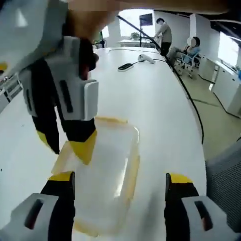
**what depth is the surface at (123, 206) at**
5.5 inches

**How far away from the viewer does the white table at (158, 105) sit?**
12.5 inches

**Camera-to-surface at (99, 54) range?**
37.7 inches

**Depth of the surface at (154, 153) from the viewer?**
8.3 inches

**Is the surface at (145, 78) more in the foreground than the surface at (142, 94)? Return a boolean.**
false

